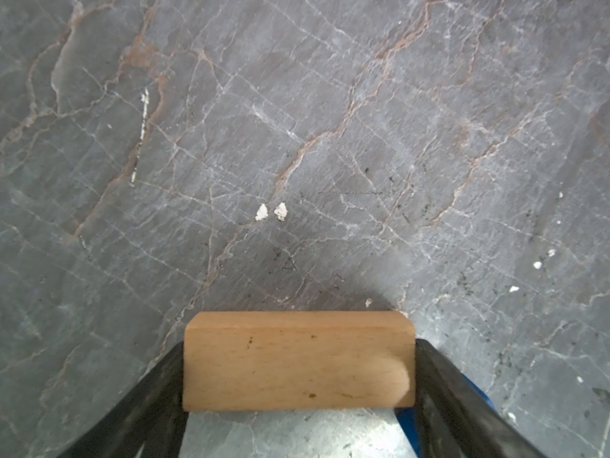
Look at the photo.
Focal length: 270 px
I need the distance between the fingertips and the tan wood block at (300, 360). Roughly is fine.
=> 0.01m
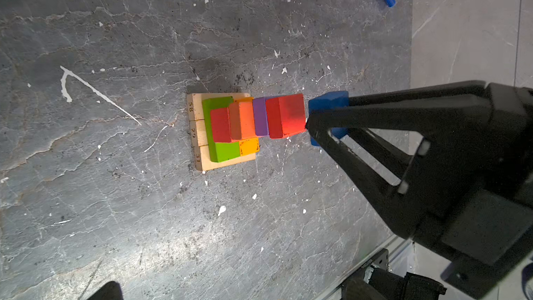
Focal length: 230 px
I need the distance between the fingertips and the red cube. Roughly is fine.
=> 0.13m
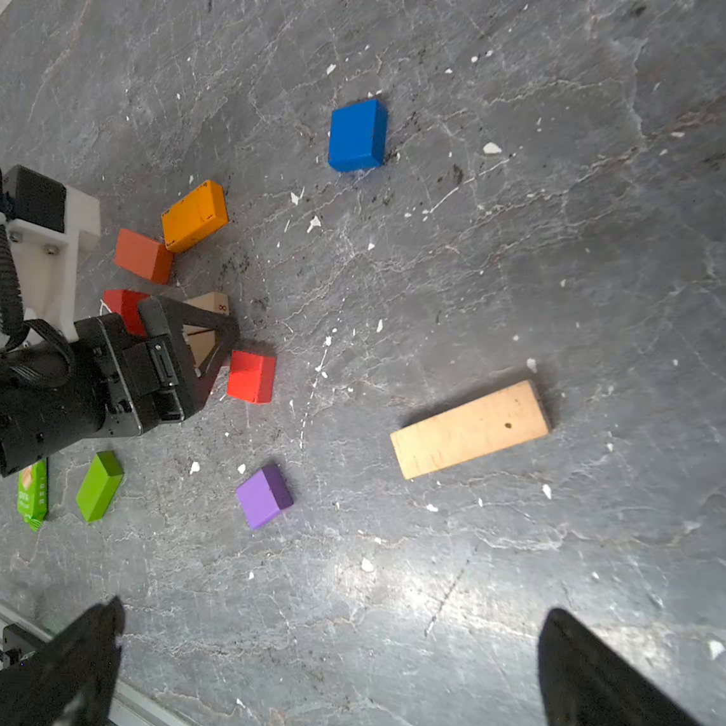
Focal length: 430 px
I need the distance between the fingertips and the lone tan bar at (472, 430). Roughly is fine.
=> 0.14m
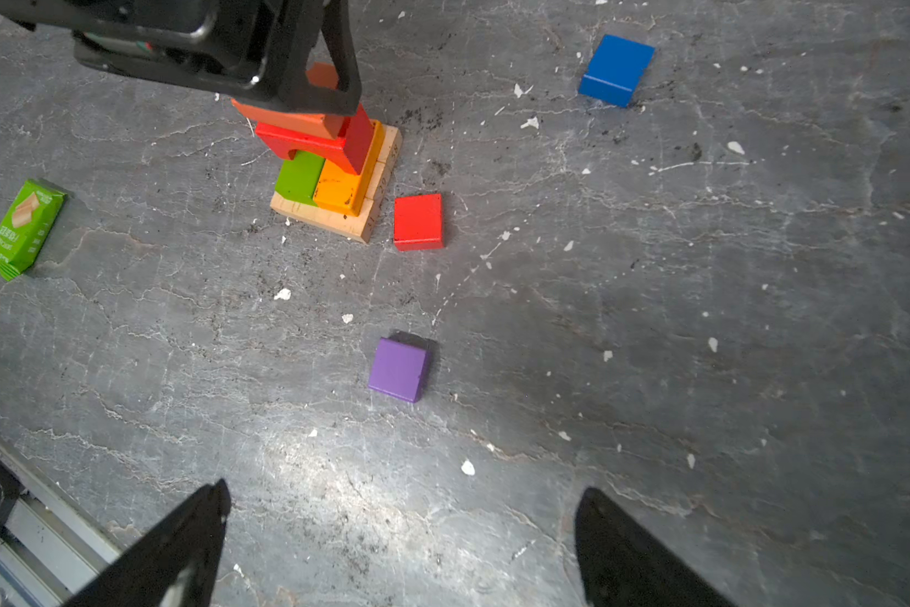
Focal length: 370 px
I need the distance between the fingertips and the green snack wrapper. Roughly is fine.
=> 0.41m
